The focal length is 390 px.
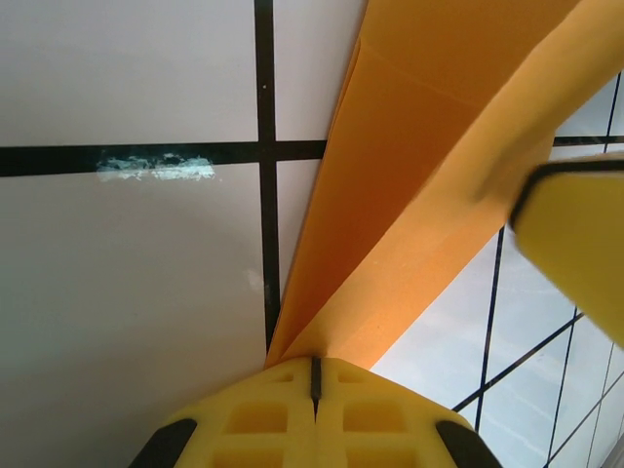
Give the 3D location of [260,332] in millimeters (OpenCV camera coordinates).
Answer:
(-11, 21, 84)

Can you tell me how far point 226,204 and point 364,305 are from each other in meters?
0.046

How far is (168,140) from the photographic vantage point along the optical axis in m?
0.064

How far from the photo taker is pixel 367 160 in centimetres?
8.4

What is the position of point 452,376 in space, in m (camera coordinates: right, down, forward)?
(0.053, 0.052, 0.142)

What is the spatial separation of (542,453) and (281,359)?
0.765 ft

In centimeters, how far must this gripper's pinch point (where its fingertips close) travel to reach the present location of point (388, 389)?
2.4

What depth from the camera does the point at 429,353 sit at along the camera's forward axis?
12.8cm

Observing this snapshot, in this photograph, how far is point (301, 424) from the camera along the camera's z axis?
63mm

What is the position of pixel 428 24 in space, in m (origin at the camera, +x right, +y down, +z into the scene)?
(0.024, -0.043, 0.078)

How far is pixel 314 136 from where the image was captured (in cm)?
8.2

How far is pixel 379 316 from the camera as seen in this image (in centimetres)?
10.4

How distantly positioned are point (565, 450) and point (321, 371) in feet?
0.931

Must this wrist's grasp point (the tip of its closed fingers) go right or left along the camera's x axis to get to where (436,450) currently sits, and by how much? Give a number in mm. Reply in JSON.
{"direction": "right", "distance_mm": 17}

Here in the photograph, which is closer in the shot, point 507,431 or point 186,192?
point 186,192

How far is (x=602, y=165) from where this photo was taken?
8.0 cm

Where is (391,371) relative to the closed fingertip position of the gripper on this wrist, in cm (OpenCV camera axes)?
(2.3, 0.7, 2.3)

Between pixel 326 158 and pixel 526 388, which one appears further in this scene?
pixel 526 388

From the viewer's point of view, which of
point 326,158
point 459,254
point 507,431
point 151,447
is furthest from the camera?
point 507,431

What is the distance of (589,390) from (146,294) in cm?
32.3

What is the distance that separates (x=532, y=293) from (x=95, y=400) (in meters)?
0.174

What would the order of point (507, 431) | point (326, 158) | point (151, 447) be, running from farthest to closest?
point (507, 431) > point (326, 158) > point (151, 447)

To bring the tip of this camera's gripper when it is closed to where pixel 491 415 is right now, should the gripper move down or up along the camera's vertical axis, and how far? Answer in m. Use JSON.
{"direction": "down", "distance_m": 0.047}

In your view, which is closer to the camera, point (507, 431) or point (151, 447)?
point (151, 447)

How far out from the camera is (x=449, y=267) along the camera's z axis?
0.402 ft

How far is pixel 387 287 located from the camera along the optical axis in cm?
10.2
